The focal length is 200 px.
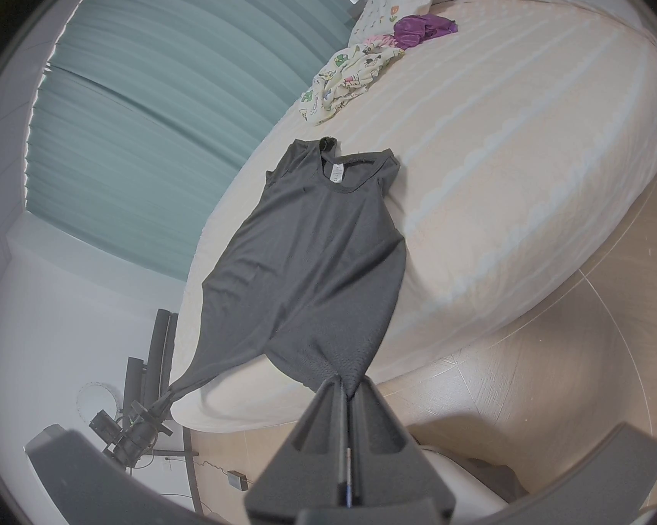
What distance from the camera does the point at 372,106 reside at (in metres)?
0.318

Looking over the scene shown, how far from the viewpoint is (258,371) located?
0.258 metres

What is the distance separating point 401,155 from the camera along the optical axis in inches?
8.36

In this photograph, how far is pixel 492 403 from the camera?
0.305 metres

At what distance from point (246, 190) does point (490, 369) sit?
0.982 metres

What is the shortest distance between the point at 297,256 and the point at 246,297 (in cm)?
14.5

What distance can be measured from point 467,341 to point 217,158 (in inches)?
77.76

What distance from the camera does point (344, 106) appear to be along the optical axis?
42.2cm

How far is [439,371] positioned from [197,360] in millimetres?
610

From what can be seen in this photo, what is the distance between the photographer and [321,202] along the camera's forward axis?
0.285 meters

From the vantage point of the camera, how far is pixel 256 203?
21.66 inches

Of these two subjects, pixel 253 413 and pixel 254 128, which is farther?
pixel 254 128

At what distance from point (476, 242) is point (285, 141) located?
721mm

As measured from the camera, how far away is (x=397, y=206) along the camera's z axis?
7.43 inches

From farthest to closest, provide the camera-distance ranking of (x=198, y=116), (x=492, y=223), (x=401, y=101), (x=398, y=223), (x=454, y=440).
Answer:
(x=198, y=116)
(x=454, y=440)
(x=401, y=101)
(x=398, y=223)
(x=492, y=223)

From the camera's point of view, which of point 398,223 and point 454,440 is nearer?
point 398,223

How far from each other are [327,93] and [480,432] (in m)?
0.883

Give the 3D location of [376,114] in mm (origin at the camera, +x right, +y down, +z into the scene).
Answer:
(79, -261, 297)

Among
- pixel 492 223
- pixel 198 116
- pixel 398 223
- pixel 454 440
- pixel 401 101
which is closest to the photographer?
pixel 492 223

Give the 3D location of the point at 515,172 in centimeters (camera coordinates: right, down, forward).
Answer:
(15.0, -7.6, 11.4)

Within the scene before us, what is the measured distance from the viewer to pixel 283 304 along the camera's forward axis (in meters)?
0.234

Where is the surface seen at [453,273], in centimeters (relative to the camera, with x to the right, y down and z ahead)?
(9.7, 0.8, 13.7)

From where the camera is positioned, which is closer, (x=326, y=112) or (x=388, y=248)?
(x=388, y=248)
